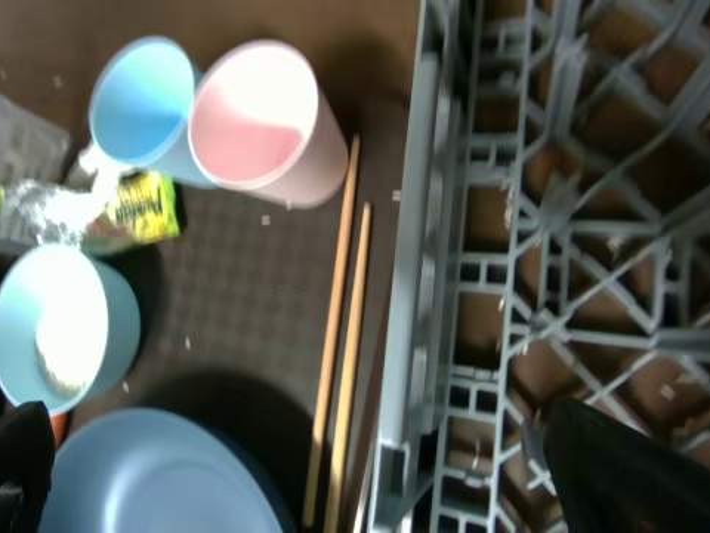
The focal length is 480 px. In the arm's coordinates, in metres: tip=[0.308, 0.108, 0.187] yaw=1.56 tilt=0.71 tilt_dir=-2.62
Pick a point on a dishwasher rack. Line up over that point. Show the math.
Dishwasher rack: at (518, 58)
Going straight down, the gripper lands at: (407, 395)
Error right in the picture: about 0.051 m
Error up in the picture: about 0.177 m
Picture right, in the arm's axes = (cos(yaw), sin(yaw)) = (cos(1.56), sin(1.56)) = (0.011, 1.000)
Picture up, in the arm's axes = (-sin(yaw), cos(yaw)) = (-1.000, 0.011)
Move = error right * picture right + error up * picture up = 0.051 * (0.011, 1.000) + 0.177 * (-1.000, 0.011) = (-0.176, 0.053) m
Goal = tip + move = (0.308, 0.108) + (-0.176, 0.053) = (0.132, 0.161) m
Distance to move = sqrt((-0.176)^2 + 0.053^2) = 0.184 m
Lined up before moving (within 0.02 m)? 0.184 >= 0.02, so no
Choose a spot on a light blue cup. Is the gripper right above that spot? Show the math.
Light blue cup: at (58, 280)
Going straight down, the gripper lands at: (407, 395)
Error right in the picture: about -0.276 m
Error up in the picture: about 0.067 m
Picture right, in the arm's axes = (cos(yaw), sin(yaw)) = (cos(1.56), sin(1.56)) = (0.011, 1.000)
Picture up, in the arm's axes = (-sin(yaw), cos(yaw)) = (-1.000, 0.011)
Move = error right * picture right + error up * picture up = -0.276 * (0.011, 1.000) + 0.067 * (-1.000, 0.011) = (-0.070, -0.275) m
Goal = tip + move = (0.308, 0.108) + (-0.070, -0.275) = (0.238, -0.167) m
Distance to move = sqrt((-0.070)^2 + (-0.275)^2) = 0.284 m
Lined up (within 0.02 m)? 0.284 >= 0.02, so no
